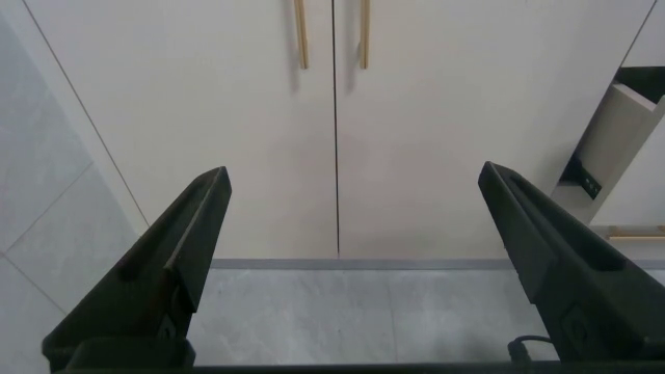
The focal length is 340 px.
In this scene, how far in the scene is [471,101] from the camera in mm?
501

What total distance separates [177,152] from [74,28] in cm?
20.5

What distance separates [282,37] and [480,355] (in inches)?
27.07

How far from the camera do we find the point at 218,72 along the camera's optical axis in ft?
1.537

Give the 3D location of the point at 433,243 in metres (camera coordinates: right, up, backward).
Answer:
(0.215, -0.112, -0.710)

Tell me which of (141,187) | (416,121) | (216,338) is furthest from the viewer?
(216,338)

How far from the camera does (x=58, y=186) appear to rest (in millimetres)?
499

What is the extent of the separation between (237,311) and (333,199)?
34.9 centimetres

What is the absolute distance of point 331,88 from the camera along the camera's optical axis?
48.7cm

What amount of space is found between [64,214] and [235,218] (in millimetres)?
263

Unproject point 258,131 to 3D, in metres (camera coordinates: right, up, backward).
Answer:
(-0.113, 0.091, -0.532)

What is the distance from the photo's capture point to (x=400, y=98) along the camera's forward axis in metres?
0.497

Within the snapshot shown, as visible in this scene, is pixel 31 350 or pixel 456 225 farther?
pixel 456 225

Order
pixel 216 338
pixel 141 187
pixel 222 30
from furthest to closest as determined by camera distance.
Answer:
pixel 216 338, pixel 141 187, pixel 222 30

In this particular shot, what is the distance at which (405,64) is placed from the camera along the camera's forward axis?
46.4 cm

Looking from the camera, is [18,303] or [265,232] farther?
[265,232]

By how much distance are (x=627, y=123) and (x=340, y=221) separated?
0.475 metres

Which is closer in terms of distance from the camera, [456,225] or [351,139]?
[351,139]

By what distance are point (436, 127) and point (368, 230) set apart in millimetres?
252

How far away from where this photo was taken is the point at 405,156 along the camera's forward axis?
1.858ft

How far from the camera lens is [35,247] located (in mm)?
467

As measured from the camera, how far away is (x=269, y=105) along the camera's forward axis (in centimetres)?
50.2

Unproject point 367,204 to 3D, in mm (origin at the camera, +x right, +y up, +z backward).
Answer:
(68, -26, -636)
